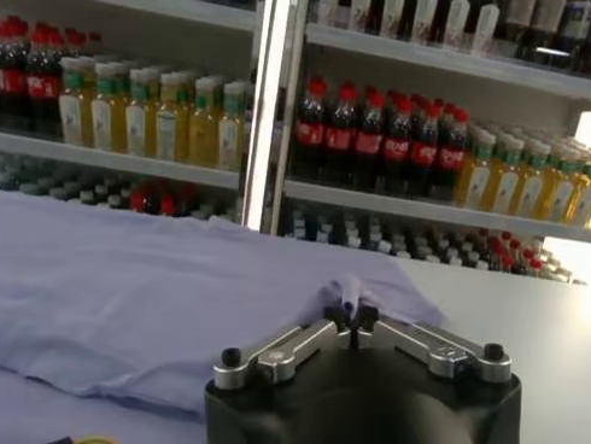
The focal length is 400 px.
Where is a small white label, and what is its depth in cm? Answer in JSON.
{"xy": [68, 101], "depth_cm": 90.5}
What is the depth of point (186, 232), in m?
0.429
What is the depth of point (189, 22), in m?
1.170
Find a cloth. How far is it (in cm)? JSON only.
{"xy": [103, 298], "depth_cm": 29.8}
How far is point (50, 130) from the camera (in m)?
0.936
